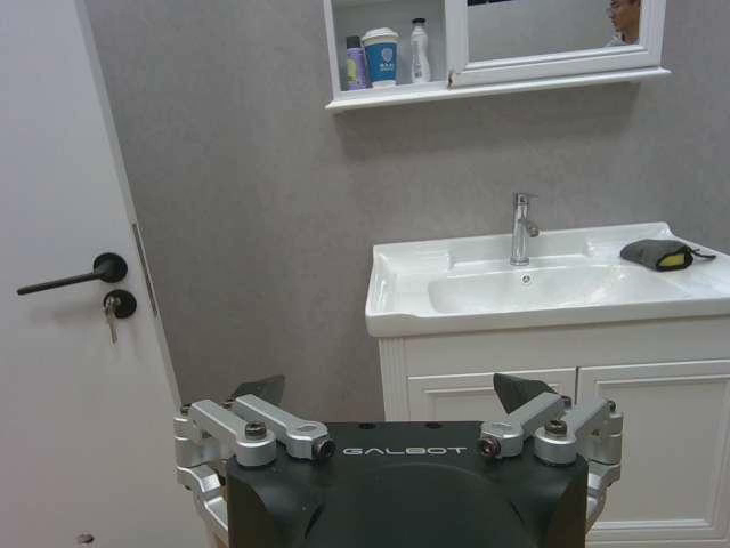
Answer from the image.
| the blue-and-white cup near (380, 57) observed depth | 106 centimeters |
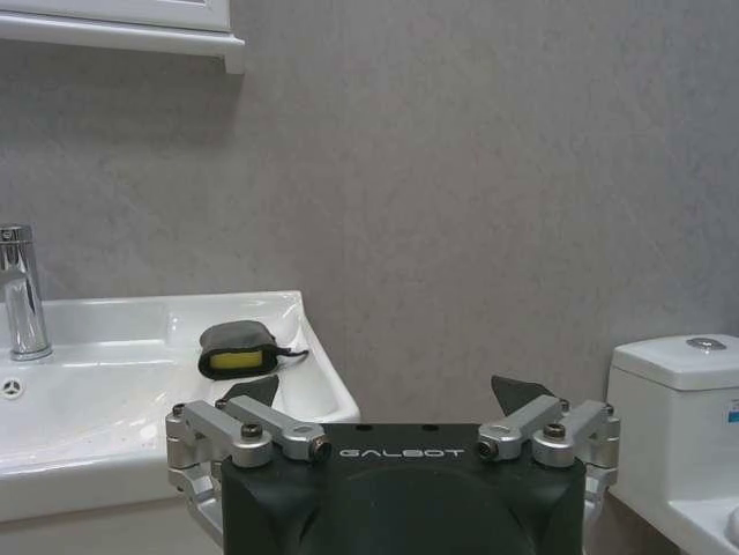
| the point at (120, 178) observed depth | 72 centimeters |
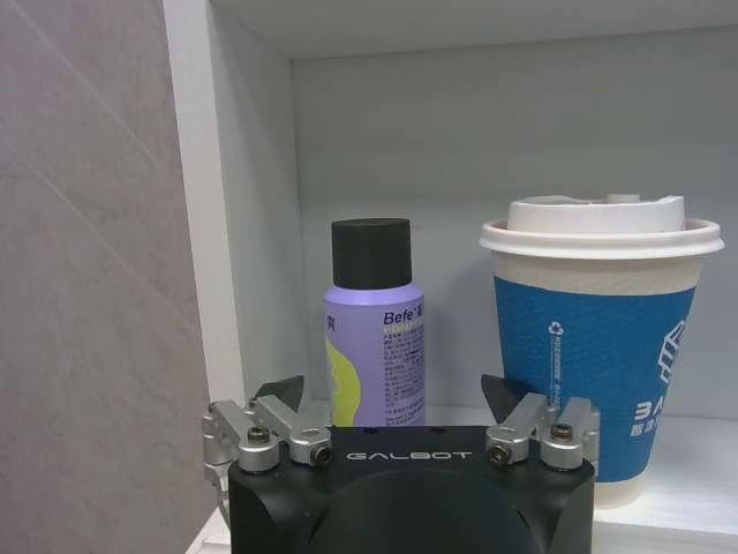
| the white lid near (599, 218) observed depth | 16 centimeters |
